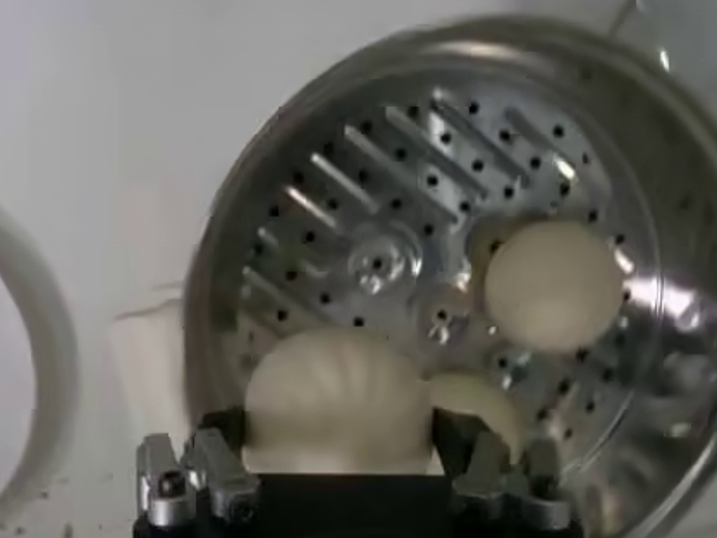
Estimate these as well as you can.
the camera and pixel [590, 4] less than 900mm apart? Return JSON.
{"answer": true}
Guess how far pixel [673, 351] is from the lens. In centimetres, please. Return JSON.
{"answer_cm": 35}
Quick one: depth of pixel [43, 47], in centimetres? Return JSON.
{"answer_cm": 41}
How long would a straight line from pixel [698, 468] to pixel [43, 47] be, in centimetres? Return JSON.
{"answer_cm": 51}
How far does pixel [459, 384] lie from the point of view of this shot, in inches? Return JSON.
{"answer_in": 13}
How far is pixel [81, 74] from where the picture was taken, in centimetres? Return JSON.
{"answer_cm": 42}
